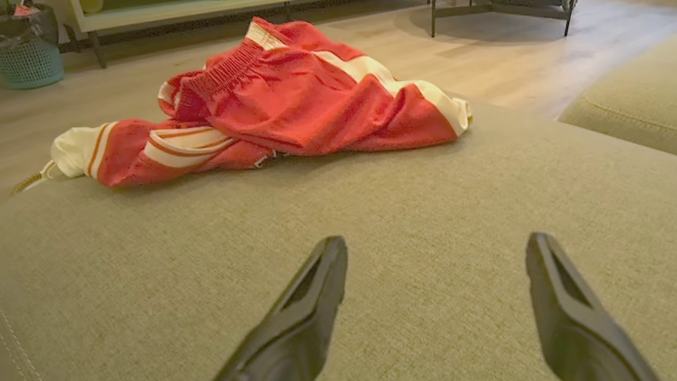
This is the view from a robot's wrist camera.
viewer distance to pixel (531, 85) (metres) ... 1.61
pixel (392, 52) camera depth (metres) ... 2.04
pixel (602, 59) vs pixel (564, 297) nearer ... pixel (564, 297)
pixel (584, 137) depth (metres) ... 0.41
greater camera distance (pixel (661, 16), pixel (15, 281)) ... pixel (661, 16)
d(pixel (392, 52), pixel (15, 281)) (metres) ... 1.89
